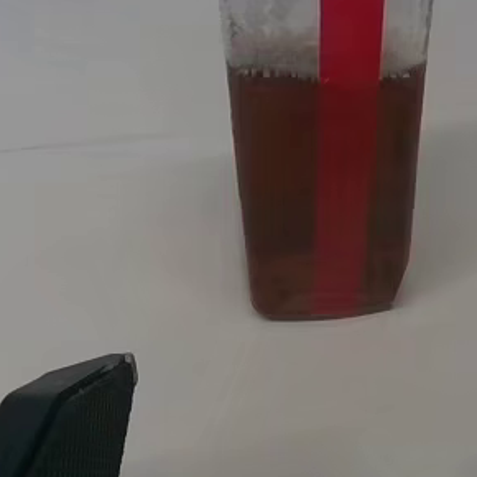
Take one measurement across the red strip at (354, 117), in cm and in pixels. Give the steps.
Actual size: about 1.2 cm
Opposite edges: (319, 117), (375, 118)
Size in the image = sqrt((375 - 319)^2 + (118 - 117)^2) = 56 px
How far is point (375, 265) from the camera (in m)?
0.161
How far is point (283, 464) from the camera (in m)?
0.138
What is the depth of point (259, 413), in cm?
15.0
